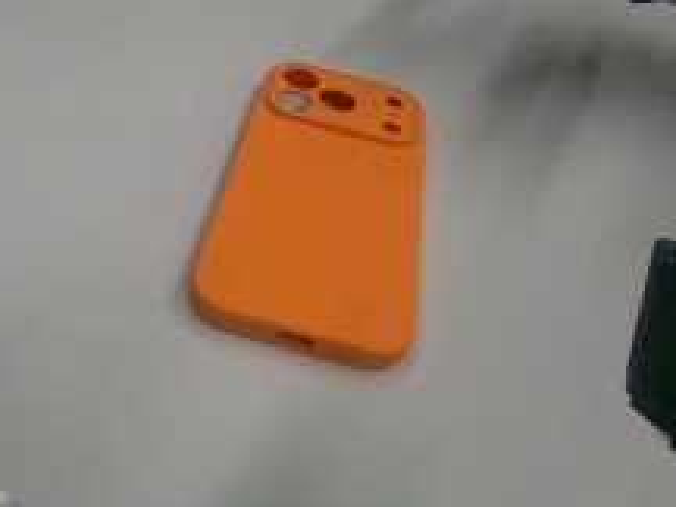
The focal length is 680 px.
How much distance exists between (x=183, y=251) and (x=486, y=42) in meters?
0.248

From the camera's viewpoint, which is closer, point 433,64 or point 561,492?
point 561,492

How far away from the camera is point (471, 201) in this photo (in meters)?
0.299

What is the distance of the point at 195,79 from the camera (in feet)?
1.014

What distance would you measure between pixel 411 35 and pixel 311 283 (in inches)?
8.31

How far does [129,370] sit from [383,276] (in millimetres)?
91

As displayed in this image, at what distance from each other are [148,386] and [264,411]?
0.115 feet

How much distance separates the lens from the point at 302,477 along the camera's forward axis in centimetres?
19.3

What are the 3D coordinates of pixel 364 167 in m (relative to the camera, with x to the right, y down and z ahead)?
(0.010, -0.035, 0.277)

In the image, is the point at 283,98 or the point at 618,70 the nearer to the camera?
the point at 283,98

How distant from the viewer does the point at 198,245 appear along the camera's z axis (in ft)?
0.788

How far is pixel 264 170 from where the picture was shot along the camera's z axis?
0.854 ft

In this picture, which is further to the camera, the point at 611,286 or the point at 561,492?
the point at 611,286

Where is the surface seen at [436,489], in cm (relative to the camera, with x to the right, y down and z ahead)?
(2.7, 6.7, 20.3)

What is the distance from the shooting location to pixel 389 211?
263 millimetres

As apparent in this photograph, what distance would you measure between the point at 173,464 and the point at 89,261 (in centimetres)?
7.8

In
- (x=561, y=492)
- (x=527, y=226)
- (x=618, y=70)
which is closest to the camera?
(x=561, y=492)

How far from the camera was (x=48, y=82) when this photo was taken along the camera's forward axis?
28.1 cm

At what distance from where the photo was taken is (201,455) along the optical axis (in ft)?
0.619

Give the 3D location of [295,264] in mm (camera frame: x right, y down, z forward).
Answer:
(-15, 4, 232)

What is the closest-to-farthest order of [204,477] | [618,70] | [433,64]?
[204,477], [433,64], [618,70]

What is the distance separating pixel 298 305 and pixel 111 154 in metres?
0.103

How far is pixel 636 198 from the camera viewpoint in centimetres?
33.0
